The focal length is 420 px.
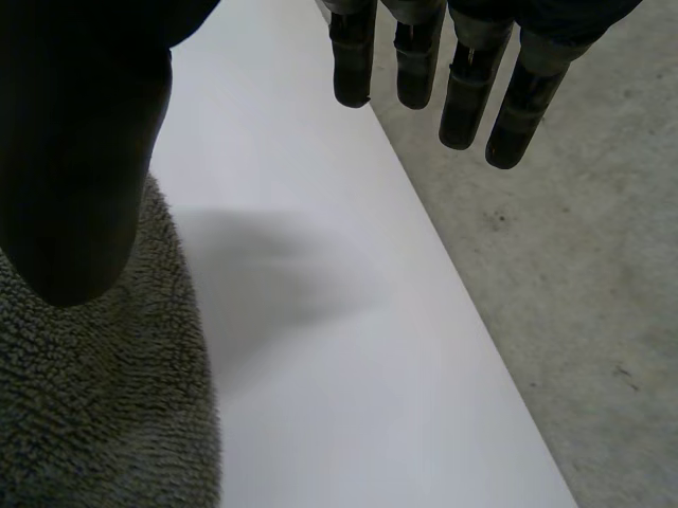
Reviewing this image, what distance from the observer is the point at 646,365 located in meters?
0.42

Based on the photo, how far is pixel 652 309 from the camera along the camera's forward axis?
0.41 m

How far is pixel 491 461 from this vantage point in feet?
1.20

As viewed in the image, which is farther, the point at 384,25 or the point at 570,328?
the point at 384,25

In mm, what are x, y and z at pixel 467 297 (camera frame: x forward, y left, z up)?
(503, -159, -57)

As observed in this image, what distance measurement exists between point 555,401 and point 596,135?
293 mm

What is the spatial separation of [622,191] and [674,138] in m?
0.06

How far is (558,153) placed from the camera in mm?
452

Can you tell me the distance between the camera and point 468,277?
20.38 inches

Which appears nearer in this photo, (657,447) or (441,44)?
(657,447)

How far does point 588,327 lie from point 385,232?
0.793 ft

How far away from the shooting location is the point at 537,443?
45.6 centimetres

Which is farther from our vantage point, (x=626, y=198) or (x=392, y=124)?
(x=392, y=124)

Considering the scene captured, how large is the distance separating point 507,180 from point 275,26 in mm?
326

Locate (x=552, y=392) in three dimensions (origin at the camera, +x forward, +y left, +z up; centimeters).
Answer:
(46.8, -24.5, -16.0)

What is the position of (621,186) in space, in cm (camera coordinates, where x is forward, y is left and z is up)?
(42.1, -29.1, 6.5)

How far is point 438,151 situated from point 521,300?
20.8 centimetres

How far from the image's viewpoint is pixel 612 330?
1.418ft

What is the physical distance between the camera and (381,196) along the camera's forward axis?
0.48 meters

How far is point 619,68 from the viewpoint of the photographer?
41.6cm

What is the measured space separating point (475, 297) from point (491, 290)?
22 mm
